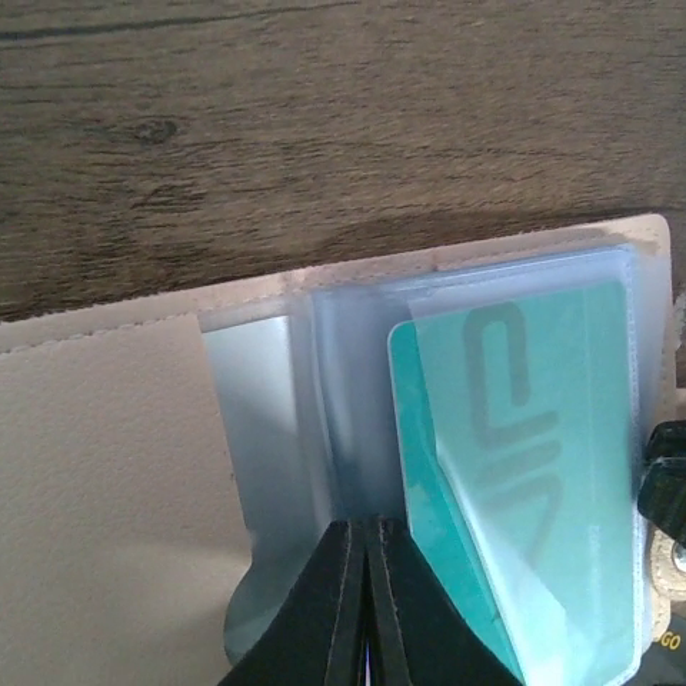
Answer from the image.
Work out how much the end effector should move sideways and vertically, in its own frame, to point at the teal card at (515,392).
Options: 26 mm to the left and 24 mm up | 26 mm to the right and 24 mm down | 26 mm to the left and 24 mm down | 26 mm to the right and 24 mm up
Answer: 26 mm to the right and 24 mm up
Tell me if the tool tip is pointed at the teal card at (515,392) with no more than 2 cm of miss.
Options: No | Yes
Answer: No
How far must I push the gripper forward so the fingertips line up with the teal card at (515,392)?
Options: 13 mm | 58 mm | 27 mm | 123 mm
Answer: 13 mm
